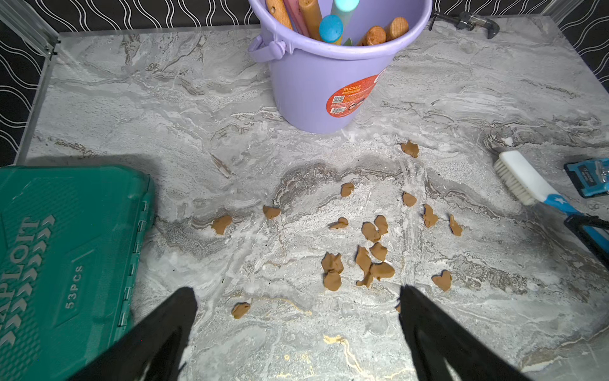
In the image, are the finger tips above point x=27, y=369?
yes
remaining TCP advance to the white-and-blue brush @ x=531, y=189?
21.9 cm
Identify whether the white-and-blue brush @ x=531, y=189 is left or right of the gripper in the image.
right
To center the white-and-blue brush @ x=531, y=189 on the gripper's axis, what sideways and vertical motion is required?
35.3 cm to the right and 7.0 cm down
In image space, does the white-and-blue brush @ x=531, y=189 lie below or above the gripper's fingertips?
above
